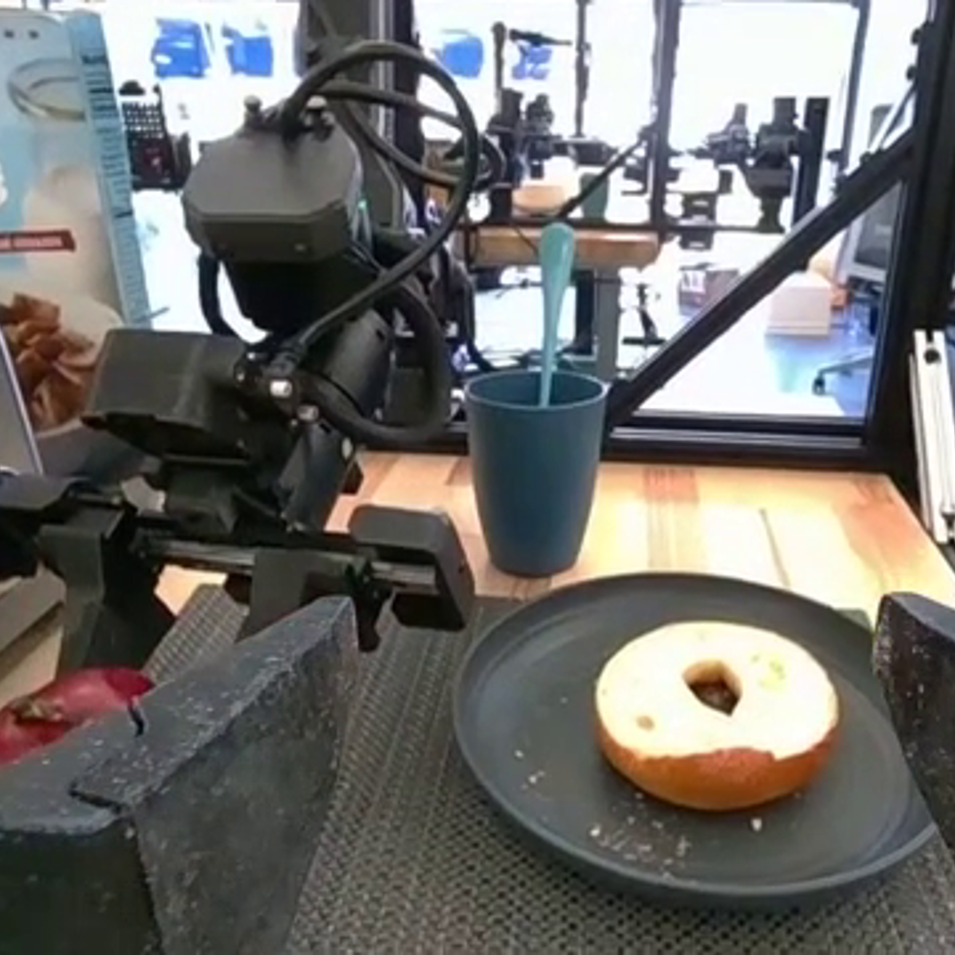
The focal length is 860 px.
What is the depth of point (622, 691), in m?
0.344
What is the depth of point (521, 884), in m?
0.291
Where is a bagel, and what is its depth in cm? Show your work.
Position in the image: (746, 738)
Edge pixels: (598, 717), (836, 717)
Size in the image = 836 - 598 = 238 px
Real size: about 9.1 cm
Distance = focal length * real size / size in the image = 860 * 9.1 / 238 = 32.9 cm
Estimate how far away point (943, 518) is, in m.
0.542
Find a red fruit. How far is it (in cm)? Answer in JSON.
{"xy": [86, 693], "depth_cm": 24.9}
